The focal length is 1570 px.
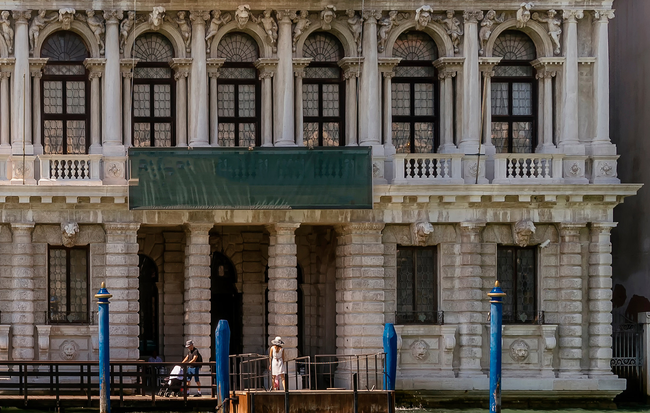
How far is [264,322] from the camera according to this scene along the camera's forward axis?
3401 centimetres

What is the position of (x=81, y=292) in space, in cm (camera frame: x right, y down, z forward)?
(-502, 178, 3236)

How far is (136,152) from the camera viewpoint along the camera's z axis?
1242 inches

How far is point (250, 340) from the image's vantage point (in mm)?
33863

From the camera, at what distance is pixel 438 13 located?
107 feet

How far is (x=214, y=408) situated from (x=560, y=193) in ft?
27.8

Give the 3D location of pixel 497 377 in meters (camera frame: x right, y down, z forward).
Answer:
(3.19, 3.16, 29.78)

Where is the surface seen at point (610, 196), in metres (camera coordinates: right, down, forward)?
(5.87, -0.23, 32.91)

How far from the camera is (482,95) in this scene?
33.0 meters

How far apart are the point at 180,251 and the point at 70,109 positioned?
383 cm

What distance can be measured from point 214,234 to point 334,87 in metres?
4.12

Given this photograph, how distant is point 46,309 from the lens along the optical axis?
3222cm

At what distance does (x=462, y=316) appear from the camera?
32800 millimetres

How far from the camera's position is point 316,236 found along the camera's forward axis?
112 ft

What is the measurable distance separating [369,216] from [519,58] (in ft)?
15.5

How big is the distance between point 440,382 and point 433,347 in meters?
0.73

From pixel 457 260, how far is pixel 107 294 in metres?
7.63

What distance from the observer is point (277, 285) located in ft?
107
